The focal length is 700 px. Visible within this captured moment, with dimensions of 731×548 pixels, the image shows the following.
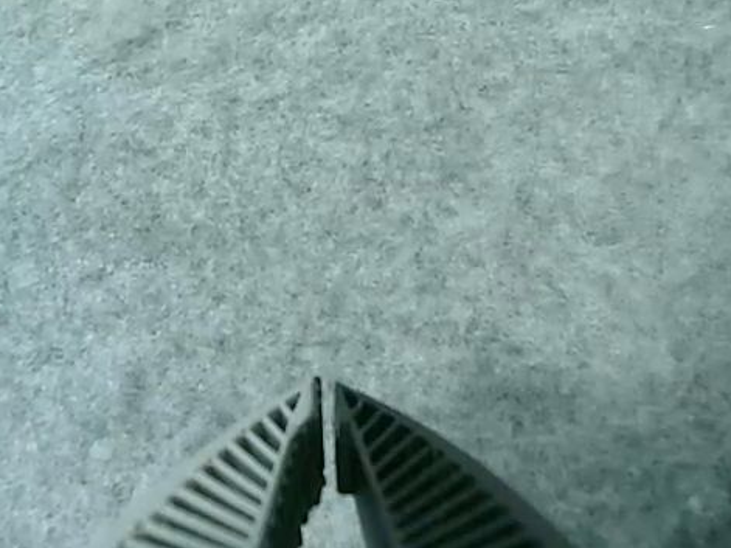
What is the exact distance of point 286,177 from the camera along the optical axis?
21.1 cm

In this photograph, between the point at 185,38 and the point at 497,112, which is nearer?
the point at 497,112

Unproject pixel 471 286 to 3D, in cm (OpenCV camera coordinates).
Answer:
(2.8, 0.3, 18.2)

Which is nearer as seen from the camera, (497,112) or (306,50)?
(497,112)

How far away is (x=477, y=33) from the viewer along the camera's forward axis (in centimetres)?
21.5

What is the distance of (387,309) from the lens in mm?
186

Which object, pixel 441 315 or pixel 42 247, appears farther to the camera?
pixel 42 247

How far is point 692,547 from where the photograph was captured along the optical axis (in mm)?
143

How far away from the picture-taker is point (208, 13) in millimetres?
251

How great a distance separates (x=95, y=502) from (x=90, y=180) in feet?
0.339

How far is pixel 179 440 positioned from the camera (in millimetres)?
188

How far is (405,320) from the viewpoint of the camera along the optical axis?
18.3cm

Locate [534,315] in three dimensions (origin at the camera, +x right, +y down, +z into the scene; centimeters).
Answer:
(4.2, 1.1, 17.4)

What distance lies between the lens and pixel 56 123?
0.817 ft

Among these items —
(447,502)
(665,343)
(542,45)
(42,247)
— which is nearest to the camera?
(447,502)

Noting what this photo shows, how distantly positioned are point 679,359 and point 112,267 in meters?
0.162

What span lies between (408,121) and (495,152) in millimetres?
29

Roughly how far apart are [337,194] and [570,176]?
0.066 meters

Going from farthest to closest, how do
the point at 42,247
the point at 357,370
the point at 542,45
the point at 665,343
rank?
1. the point at 42,247
2. the point at 542,45
3. the point at 357,370
4. the point at 665,343

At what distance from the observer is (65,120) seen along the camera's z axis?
248 mm

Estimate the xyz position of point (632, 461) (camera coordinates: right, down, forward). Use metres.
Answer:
(0.059, 0.042, 0.153)

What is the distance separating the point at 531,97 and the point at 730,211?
2.47 inches

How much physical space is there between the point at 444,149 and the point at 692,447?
10.1 centimetres
